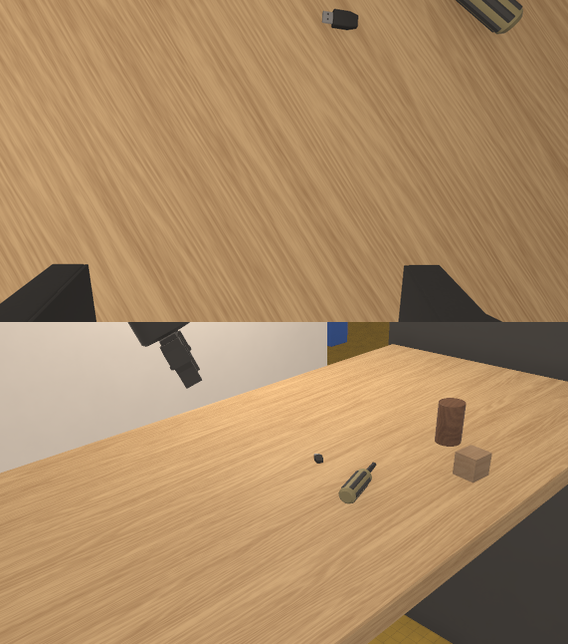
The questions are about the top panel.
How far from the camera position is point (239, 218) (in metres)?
0.218

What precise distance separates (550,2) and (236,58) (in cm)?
24.8

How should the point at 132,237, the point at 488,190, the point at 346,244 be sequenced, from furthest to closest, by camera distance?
the point at 488,190 > the point at 346,244 > the point at 132,237

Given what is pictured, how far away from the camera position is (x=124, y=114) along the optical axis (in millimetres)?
216

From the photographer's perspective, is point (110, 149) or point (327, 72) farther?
point (327, 72)

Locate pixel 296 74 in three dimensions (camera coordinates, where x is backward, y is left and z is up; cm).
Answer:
(-23.8, -0.8, 5.6)

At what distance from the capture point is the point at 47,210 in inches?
7.91

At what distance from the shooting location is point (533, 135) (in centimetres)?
26.2

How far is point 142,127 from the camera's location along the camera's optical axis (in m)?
0.217

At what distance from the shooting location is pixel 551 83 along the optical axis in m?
0.272

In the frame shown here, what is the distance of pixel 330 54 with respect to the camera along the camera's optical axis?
0.803 ft

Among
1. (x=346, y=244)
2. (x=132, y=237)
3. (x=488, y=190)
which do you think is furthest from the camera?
(x=488, y=190)

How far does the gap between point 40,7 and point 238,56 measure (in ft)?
0.389

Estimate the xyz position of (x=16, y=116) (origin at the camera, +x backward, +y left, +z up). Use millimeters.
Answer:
(-206, 150, 25)

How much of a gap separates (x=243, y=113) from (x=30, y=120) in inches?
4.70

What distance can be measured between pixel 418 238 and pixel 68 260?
0.676 ft

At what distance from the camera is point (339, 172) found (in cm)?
23.3

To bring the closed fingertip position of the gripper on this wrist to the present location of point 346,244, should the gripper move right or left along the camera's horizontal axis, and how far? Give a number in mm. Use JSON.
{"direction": "right", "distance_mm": 50}

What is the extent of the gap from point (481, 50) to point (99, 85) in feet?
0.850

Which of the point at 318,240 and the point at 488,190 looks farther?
the point at 488,190

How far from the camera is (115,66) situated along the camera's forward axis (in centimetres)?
21.9

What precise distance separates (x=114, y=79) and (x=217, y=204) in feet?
0.316

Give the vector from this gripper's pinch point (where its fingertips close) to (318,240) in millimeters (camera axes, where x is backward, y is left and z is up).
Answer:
(-116, -32, -8)

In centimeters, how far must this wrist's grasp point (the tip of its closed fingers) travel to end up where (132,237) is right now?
12.3

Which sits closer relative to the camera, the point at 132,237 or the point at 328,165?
the point at 132,237

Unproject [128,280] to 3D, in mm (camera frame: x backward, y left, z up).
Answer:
(-202, 86, -66)
